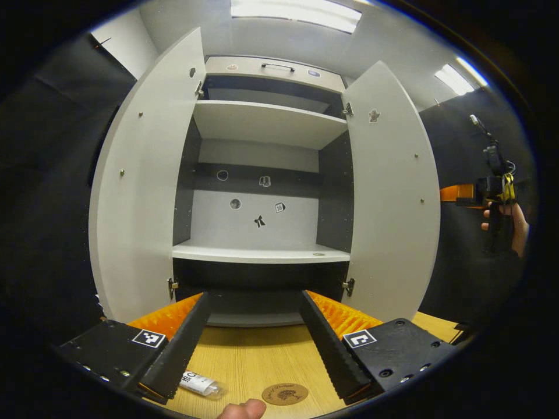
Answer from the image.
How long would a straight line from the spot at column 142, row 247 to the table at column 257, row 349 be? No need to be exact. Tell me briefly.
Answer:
Looks like 45cm.
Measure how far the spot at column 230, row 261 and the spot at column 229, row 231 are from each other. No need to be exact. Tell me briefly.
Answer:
Close to 28cm.
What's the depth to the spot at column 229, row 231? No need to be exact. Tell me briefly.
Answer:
Close to 66cm.
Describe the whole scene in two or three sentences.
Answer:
A white cabinet stands with both doors swung open, showing mostly empty shelves with a few small stickers on the back panel. Two black gripper jaws with orange ridged pads reach in from the bottom of the view, above a wooden surface with a clear plastic item on it. Dark material covers the sides of the space, and a person's hand holds another device on the right.
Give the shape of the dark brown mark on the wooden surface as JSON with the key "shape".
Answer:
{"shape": "oval"}
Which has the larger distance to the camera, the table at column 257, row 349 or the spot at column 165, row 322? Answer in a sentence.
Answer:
The table at column 257, row 349 is further away.
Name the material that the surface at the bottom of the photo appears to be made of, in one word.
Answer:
Wood
